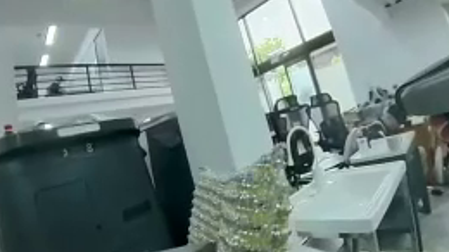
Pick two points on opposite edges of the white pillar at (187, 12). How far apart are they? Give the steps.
Real size ≈ 31.4 cm
Edges: (155, 20), (232, 1)
Size in pixels = sqrt((232 - 155)^2 + (20 - 1)^2) = 79 px
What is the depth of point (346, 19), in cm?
492.9
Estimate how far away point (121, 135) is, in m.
0.905
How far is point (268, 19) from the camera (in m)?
5.373
